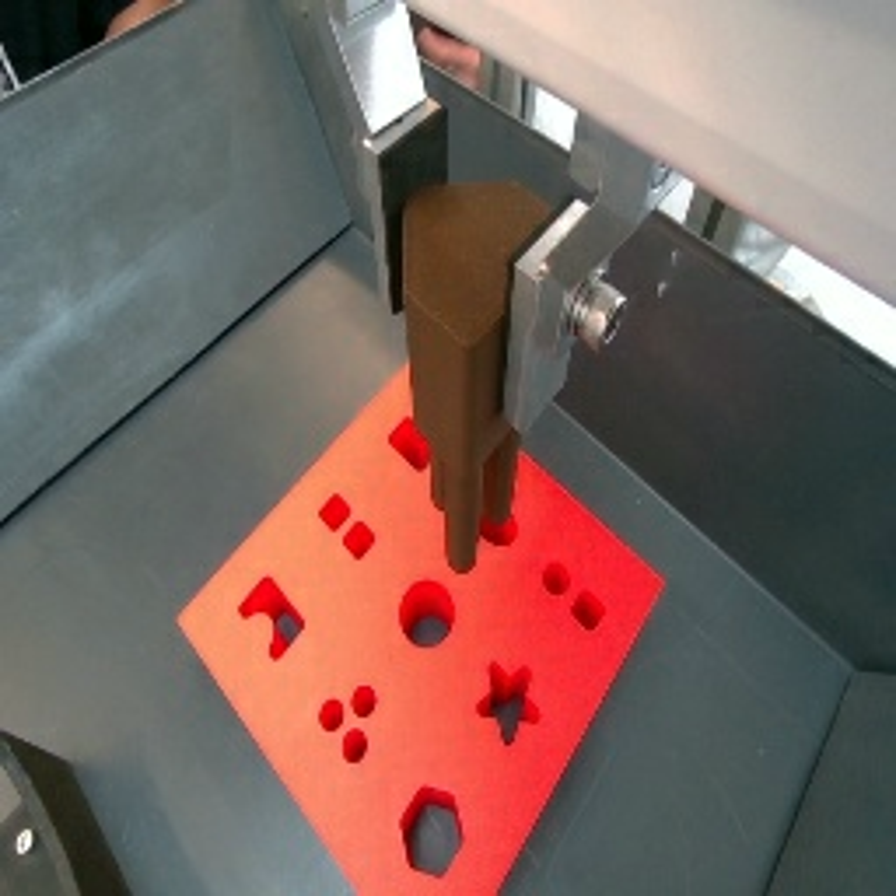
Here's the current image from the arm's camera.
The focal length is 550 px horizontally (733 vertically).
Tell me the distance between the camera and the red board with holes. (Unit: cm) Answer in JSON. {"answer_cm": 32.4}
